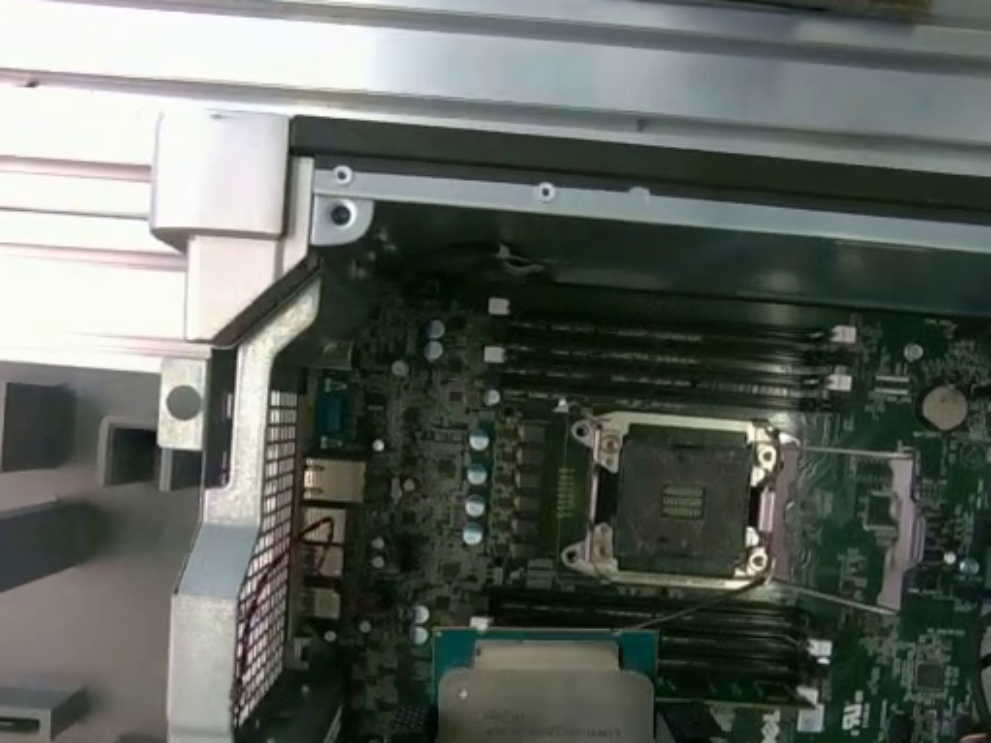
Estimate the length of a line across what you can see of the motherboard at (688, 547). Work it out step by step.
Real size ≈ 30.4 cm
Edge pixels: (304, 513), (984, 574)
Size in pixels = √((984 - 304)² + (574 - 513)²) = 683 px
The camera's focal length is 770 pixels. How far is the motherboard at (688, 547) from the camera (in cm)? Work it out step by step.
Depth = focal length · real size / size in pixels = 770 · 30.4 / 683 = 34.3 cm
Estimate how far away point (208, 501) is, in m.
0.20
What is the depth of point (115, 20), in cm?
35.0
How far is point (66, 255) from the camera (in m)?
0.35
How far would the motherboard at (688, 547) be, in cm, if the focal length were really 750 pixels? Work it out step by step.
Depth = focal length · real size / size in pixels = 750 · 30.4 / 683 = 33.4 cm
